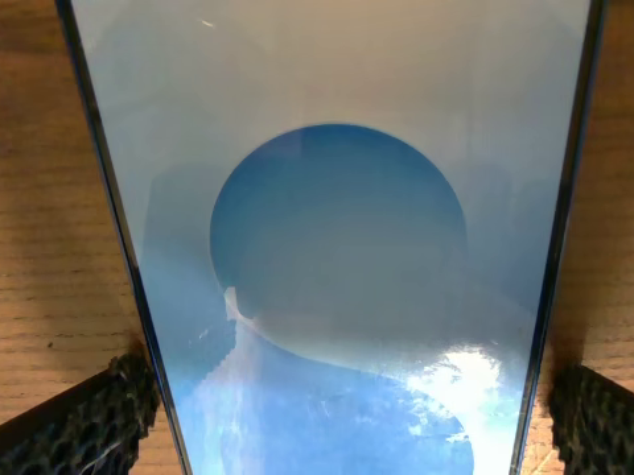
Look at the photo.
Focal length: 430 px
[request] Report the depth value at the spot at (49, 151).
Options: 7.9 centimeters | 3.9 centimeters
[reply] 7.9 centimeters
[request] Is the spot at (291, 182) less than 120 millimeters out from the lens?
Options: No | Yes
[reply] Yes
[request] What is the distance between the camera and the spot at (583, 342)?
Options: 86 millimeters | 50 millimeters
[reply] 86 millimeters
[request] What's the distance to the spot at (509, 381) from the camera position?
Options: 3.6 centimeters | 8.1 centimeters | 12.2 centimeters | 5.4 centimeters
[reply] 8.1 centimeters
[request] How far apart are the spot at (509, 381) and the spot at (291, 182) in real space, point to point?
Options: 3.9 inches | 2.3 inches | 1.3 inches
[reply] 2.3 inches
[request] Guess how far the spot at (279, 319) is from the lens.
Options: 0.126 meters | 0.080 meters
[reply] 0.080 meters
